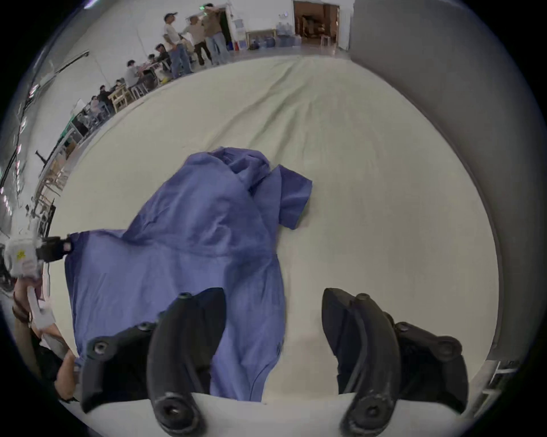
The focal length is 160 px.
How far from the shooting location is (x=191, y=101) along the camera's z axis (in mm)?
426

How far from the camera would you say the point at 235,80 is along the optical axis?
0.438m

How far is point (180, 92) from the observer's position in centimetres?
47.1

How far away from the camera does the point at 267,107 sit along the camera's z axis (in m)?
0.384
